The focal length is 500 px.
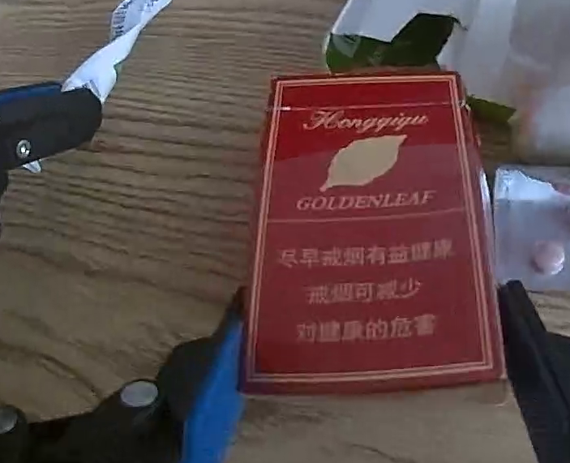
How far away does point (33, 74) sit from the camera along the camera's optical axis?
0.677 ft

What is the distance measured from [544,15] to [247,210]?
101mm

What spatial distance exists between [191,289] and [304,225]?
0.046 meters

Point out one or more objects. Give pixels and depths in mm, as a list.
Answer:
- red cigarette pack [375, 235]: 110 mm
- strip [135, 24]: 172 mm

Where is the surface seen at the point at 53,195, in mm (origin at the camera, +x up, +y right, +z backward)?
(11, -86, -170)

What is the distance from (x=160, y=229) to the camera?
155 mm

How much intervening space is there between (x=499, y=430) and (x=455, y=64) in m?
0.101

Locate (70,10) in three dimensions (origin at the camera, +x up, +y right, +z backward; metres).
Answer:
(0.109, -0.118, -0.226)

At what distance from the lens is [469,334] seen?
9.3 centimetres

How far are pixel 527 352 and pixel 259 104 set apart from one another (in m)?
0.122

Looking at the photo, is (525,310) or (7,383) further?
(7,383)

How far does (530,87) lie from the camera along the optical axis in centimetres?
11.3

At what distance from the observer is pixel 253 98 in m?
0.172

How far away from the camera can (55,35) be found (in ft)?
0.715

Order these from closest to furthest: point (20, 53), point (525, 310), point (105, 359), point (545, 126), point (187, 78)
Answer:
point (525, 310), point (545, 126), point (105, 359), point (187, 78), point (20, 53)

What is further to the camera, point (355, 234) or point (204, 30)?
point (204, 30)

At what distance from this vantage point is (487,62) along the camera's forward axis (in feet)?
0.406

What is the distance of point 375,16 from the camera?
13.9 cm
